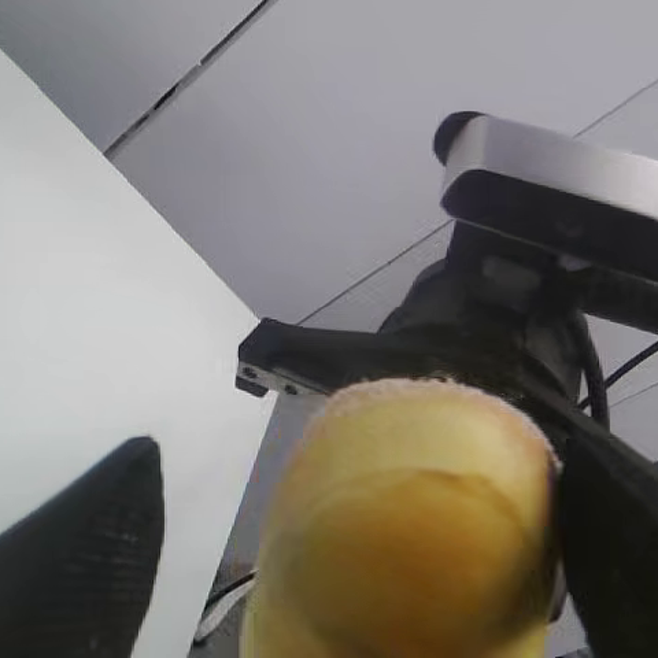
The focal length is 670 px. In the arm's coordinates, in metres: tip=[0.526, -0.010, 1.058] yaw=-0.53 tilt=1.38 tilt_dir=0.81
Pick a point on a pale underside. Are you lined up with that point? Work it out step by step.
Pale underside: at (409, 527)
Spot straight below the gripper: (360, 484)
Offset right in the picture ≈ -0.001 m
Offset up in the picture ≈ -0.014 m
Picture right, in the arm's axes = (cos(yaw), sin(yaw)) = (cos(-0.53), sin(-0.53)) = (0.863, -0.506)
Picture up, in the arm's axes = (-sin(yaw), cos(yaw)) = (0.506, 0.863)
Move = offset right · picture right + offset up · picture up = -0.001 · (0.863, -0.506) + (-0.014) · (0.506, 0.863) = (-0.008, -0.012) m
Target = tip + move = (0.526, -0.010) + (-0.008, -0.012) = (0.518, -0.022) m
Distance to move = √((-0.008)² + (-0.012)²) = 0.014 m
Lined up (within 0.02 m)? 0.014 < 0.02, so yes
